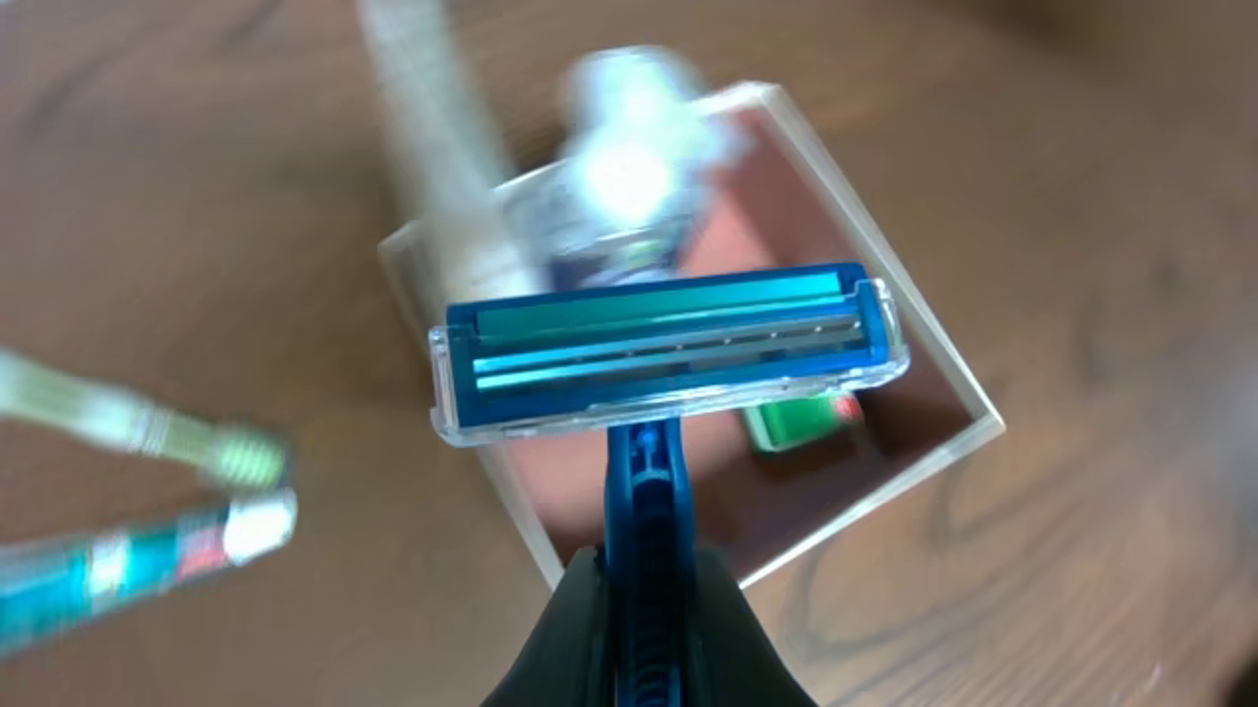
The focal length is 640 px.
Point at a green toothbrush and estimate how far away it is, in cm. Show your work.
Pixel: (103, 413)
Edge pixels: (130, 452), (147, 400)
Size in the image = sqrt((147 - 130)^2 + (452 - 400)^2) = 55 px
Actual size: about 2.7 cm
Distance = focal length * actual size / size in the image = 640 * 2.7 / 55 = 31.4 cm
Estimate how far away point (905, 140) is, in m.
0.42
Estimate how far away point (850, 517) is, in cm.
24.9
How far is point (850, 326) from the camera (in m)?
0.08
